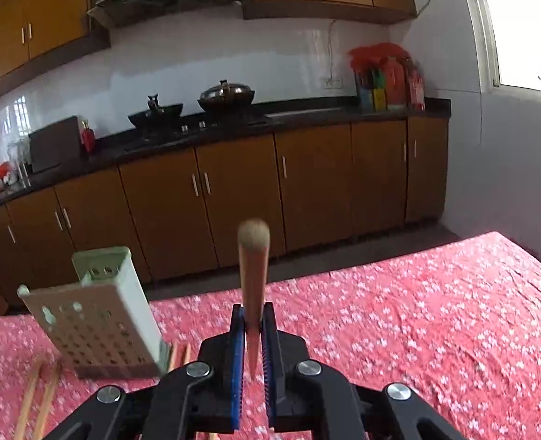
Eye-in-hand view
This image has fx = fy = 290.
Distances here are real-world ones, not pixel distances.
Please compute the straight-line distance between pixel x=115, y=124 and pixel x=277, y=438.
about 1.92 m

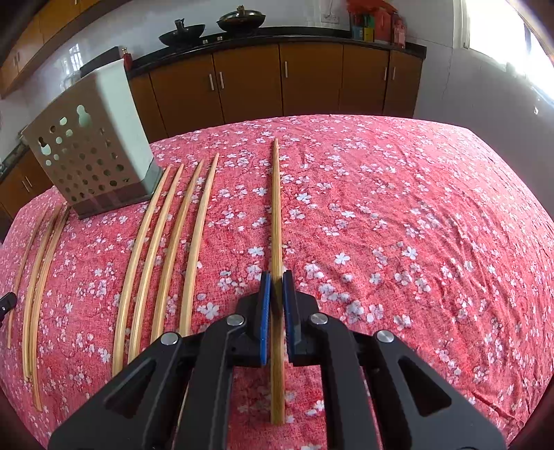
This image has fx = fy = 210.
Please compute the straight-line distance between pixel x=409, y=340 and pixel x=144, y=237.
about 0.21 m

